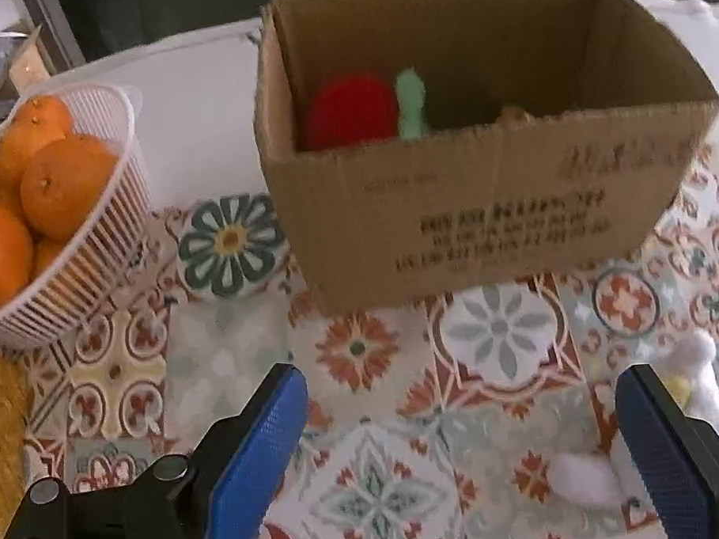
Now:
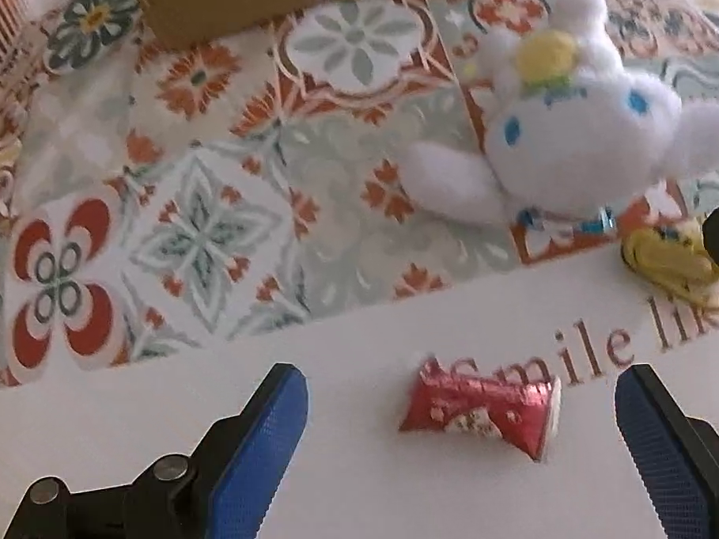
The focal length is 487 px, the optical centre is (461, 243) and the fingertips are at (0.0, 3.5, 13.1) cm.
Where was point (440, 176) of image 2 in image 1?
[581, 486]
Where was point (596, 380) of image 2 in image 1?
out of view
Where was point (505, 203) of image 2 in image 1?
[622, 495]
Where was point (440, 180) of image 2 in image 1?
[581, 489]
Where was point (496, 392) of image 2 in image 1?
out of view
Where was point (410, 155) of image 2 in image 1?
[557, 464]
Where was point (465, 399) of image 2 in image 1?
out of view
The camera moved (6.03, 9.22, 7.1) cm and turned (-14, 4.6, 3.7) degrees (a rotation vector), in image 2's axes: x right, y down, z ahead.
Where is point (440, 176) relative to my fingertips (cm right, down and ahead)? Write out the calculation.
Match in image 1: (581, 486)
Lens distortion: too large to triangulate
Depth by eye ≈ 19.3 cm
Right of the camera = (x - centre x) * depth / focal length = (440 - 461) * 19.3 / 487 = -0.8 cm
Down from the camera = (y - centre y) * depth / focal length = (176 - 243) * 19.3 / 487 = -2.7 cm
From the fingertips = (right, down, depth) - fingertips = (-0.8, -2.7, 19.3) - (0.0, 3.5, 13.1) = (-0.8, -6.2, 6.2) cm
Would closing now pinch that exact spot? no
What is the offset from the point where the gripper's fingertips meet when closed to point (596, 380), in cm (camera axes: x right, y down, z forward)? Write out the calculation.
Match in image 1: out of view, so can't triangulate
Depth by eye ≈ 19.9 cm
Right of the camera ≈ 5.9 cm
Down from the camera ≈ 5.9 cm
From the fingertips = (right, down, depth) - fingertips = (5.9, 5.9, 19.9) - (0.0, 3.5, 13.1) = (5.9, 2.4, 6.8) cm
Would closing now pinch that exact spot? no
